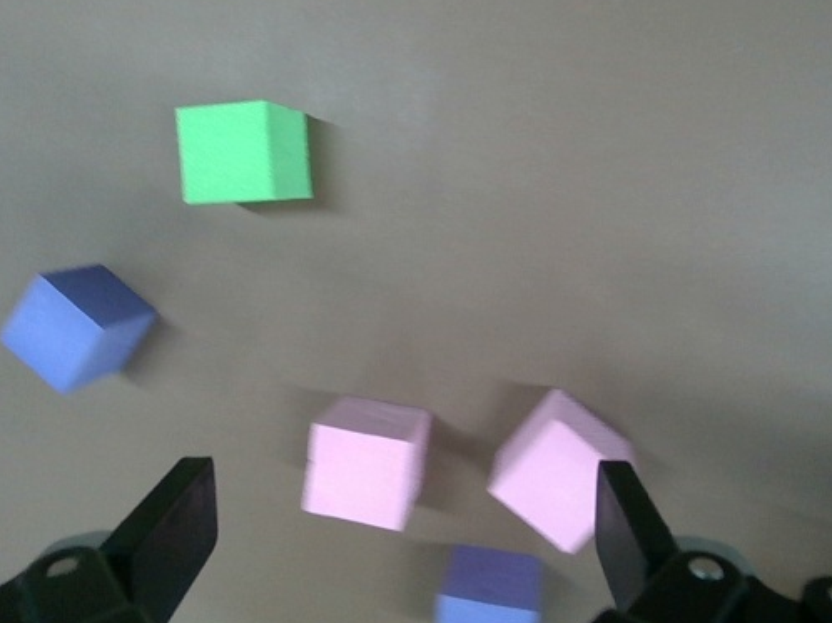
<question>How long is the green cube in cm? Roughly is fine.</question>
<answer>That's around 9 cm.</answer>
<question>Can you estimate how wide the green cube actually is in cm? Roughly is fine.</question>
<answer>roughly 6 cm</answer>
